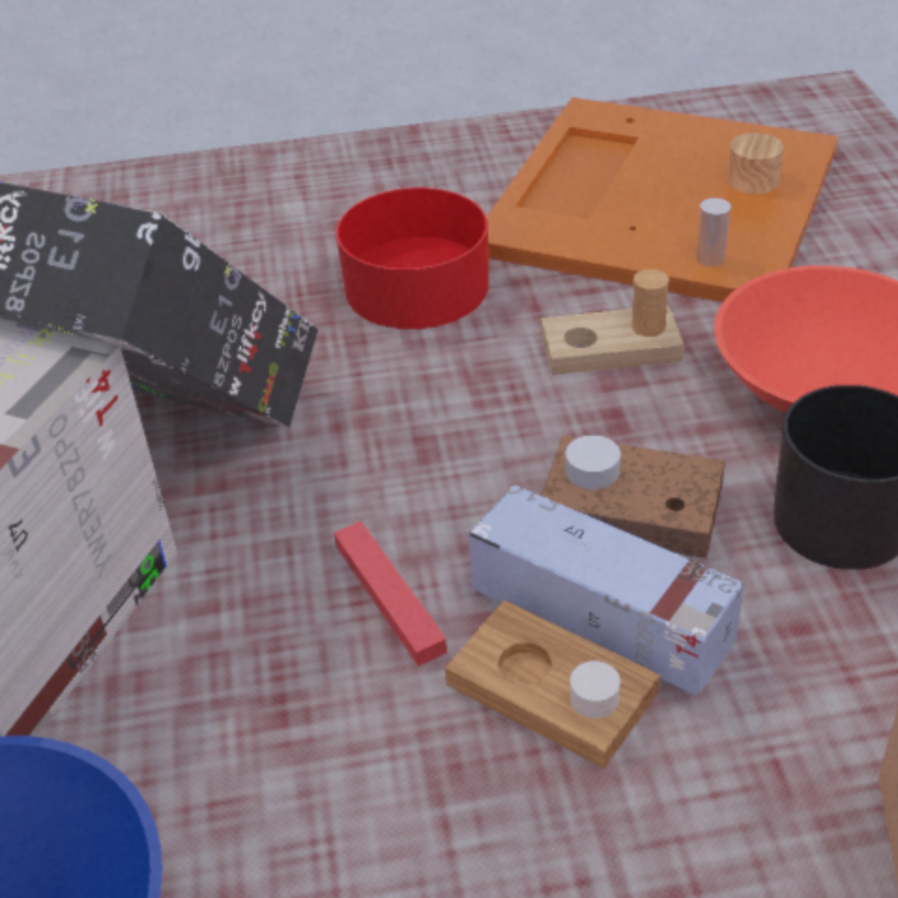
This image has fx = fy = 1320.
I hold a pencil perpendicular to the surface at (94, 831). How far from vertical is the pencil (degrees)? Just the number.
54

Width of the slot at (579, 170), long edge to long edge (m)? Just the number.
0.043

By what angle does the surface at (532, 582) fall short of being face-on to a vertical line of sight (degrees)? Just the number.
90

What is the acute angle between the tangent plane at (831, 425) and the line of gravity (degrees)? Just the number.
1

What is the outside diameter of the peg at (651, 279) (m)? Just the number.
0.016

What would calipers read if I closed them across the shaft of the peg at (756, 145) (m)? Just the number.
0.028

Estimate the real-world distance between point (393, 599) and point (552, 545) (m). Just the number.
0.066

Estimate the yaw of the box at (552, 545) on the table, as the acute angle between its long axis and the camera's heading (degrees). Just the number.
52

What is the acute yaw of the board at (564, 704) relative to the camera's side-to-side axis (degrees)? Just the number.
36

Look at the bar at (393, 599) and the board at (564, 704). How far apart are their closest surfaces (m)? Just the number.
0.008

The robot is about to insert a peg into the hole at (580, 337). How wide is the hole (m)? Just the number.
0.016

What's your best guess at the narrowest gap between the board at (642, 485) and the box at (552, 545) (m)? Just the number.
0.010

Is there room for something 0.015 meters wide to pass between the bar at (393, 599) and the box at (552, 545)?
yep

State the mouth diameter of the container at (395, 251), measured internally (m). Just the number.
0.073

